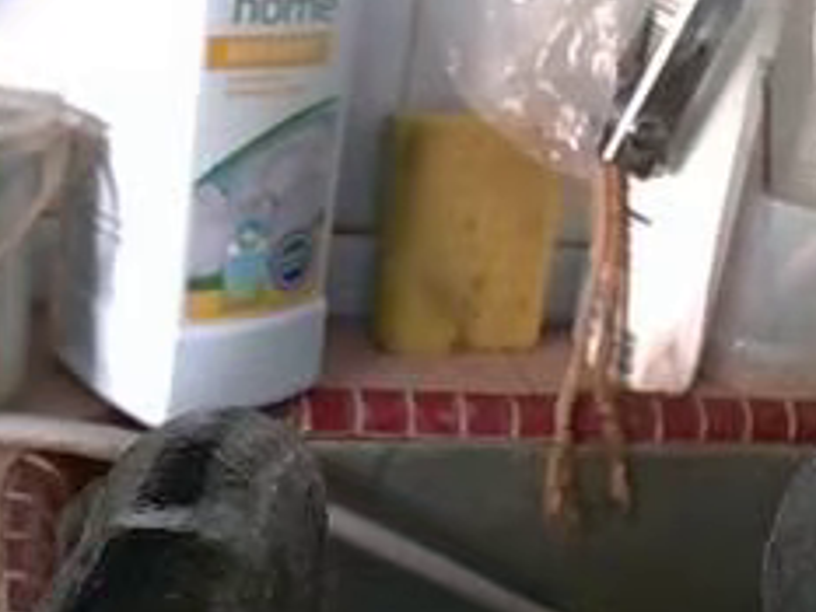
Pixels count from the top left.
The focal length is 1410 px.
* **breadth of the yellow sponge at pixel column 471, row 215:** 65 mm
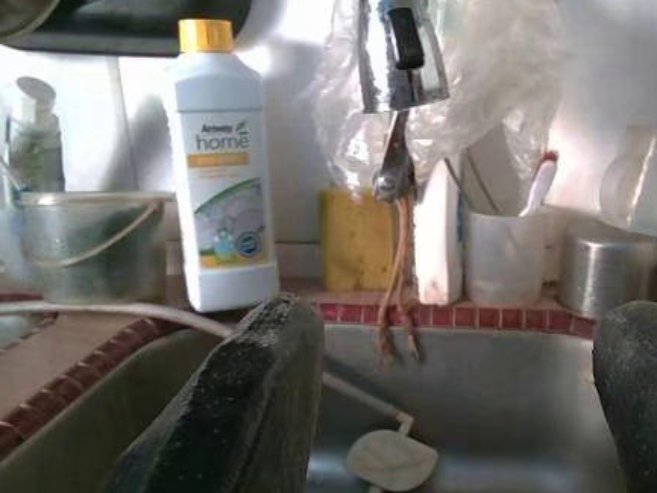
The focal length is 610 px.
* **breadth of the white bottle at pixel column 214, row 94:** 72 mm
